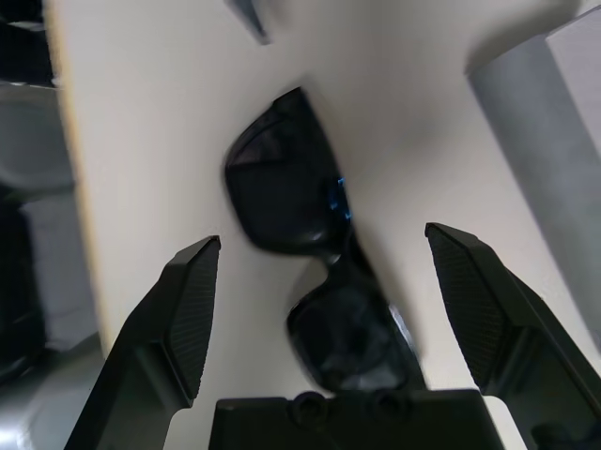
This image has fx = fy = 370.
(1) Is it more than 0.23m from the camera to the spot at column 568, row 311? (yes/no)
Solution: no
